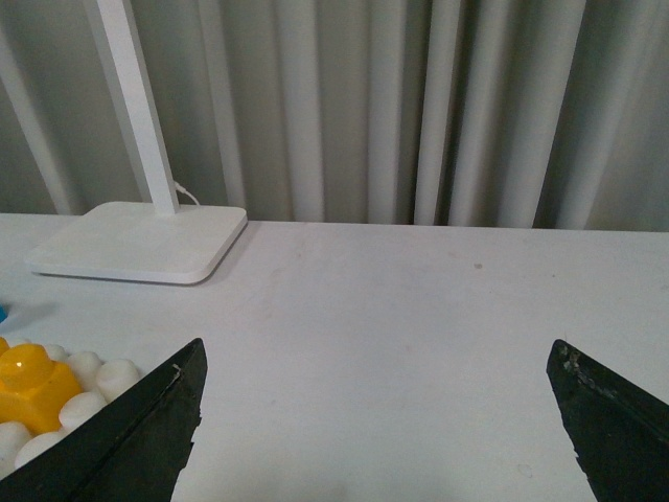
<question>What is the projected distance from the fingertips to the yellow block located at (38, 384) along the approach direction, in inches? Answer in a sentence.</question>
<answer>Measured along the approach axis, the fingertips are short of the yellow block located at (38, 384) by 4.3 inches.</answer>
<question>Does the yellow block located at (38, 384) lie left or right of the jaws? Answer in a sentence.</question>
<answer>Relative to the end effector, the yellow block located at (38, 384) falls on the left.</answer>
